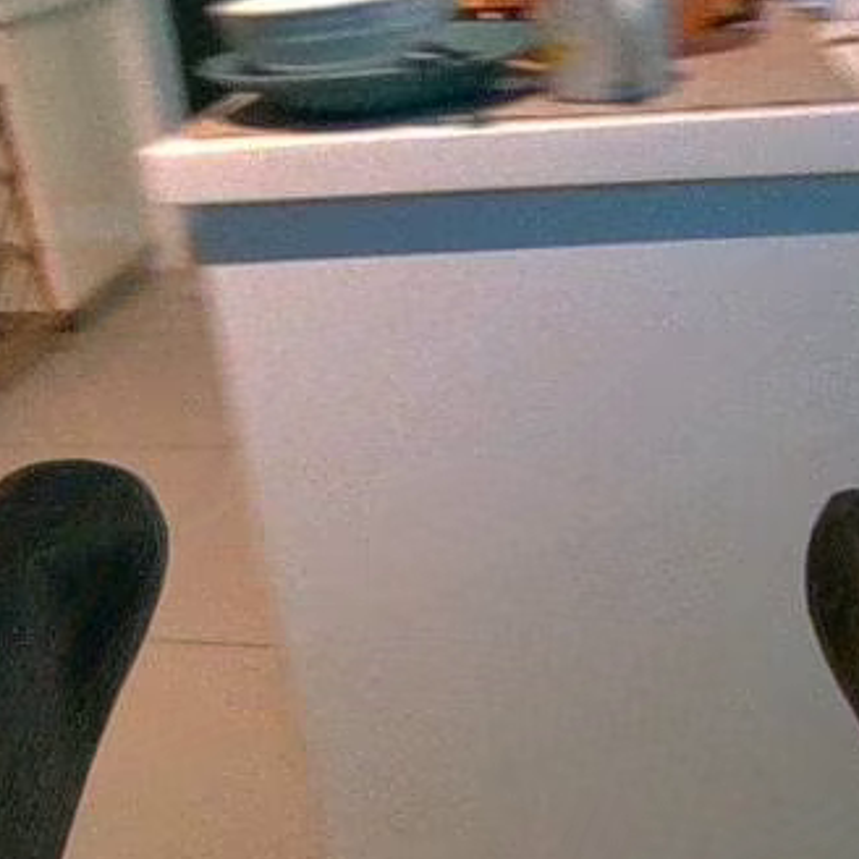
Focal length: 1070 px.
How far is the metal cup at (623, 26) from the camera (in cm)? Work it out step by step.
Physical size ≈ 7.4 cm
Endpoints: (544, 32), (672, 23)
Size in pixels = √((672 - 544)² + (32 - 23)²) = 128 px
Depth = focal length × physical size / size in pixels = 1070 × 7.4 / 128 = 61.9 cm
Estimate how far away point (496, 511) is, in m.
0.74
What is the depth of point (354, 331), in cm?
69.5
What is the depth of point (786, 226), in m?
0.60
